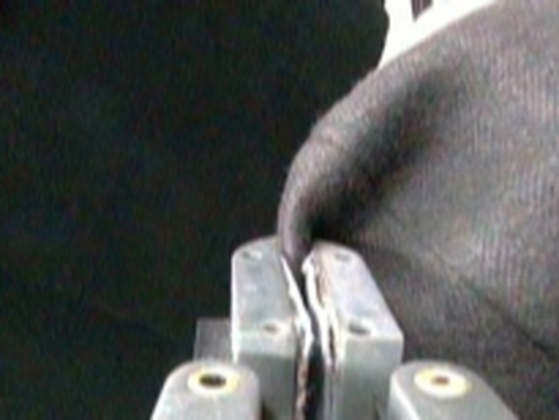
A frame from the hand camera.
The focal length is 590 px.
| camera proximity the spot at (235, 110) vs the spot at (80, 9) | The spot at (80, 9). |
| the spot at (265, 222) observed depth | 1.46 m. |
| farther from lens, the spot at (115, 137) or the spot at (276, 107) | The spot at (276, 107). |
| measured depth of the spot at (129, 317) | 1.29 m. |
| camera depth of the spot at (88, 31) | 1.17 m. |
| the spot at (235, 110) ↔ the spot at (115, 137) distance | 0.29 m. |
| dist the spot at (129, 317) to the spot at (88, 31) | 0.61 m. |
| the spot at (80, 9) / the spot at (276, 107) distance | 0.49 m. |
